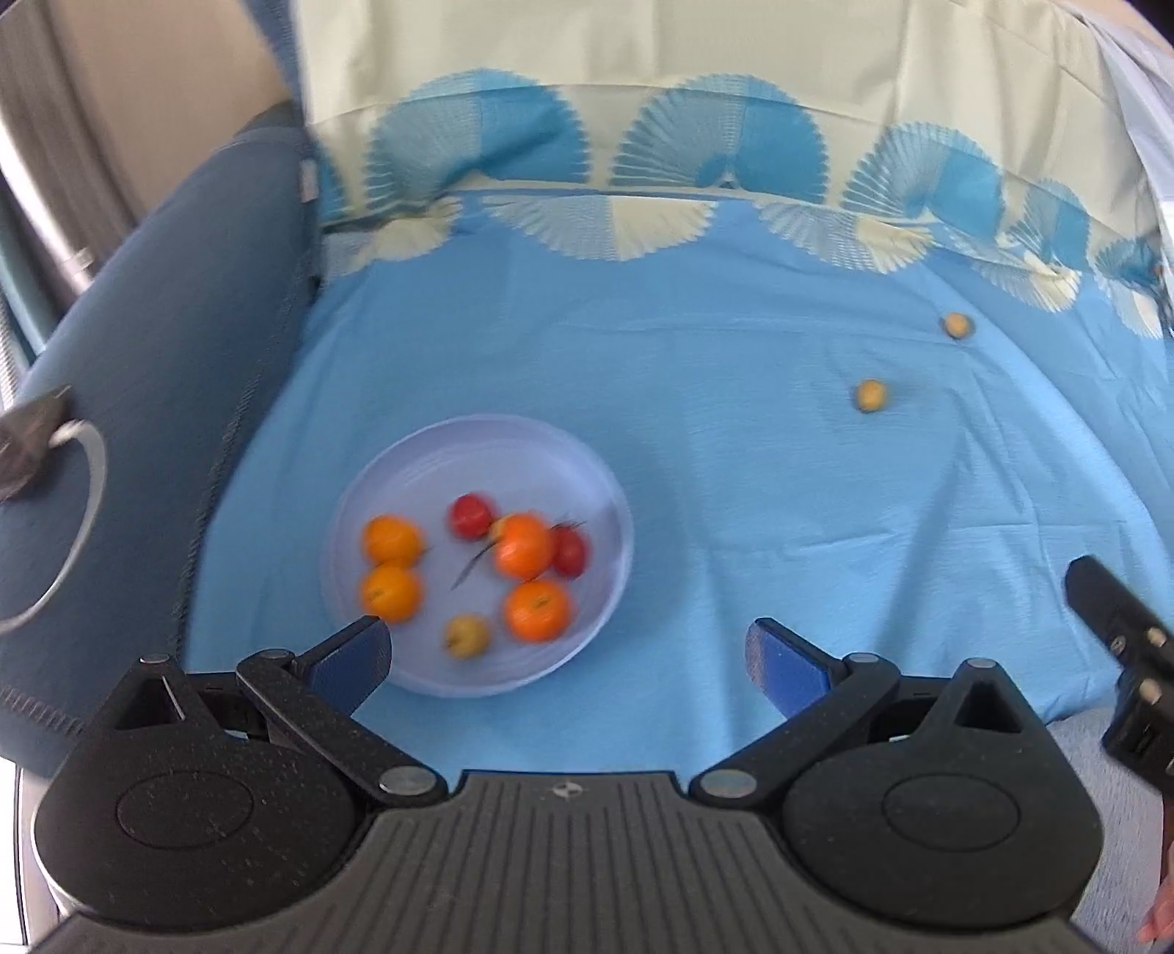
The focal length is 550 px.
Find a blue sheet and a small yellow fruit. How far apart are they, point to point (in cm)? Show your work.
Blue sheet: at (919, 531), depth ≈ 33.5 cm
Small yellow fruit: at (467, 634), depth ≈ 30.0 cm
Difference across the image ≈ 31.3 cm
Depth difference = 33.5 - 30.0 = 3.5 cm
Straight-line distance = √(difference across the image² + depth difference²) = √(31.3² + 3.5²) = 31.5 cm
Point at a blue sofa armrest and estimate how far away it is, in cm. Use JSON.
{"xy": [177, 349], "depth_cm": 31.5}
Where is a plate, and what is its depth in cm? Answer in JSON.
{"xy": [527, 465], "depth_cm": 37.1}
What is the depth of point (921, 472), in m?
0.365
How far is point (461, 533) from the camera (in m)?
0.341
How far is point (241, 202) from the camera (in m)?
0.402
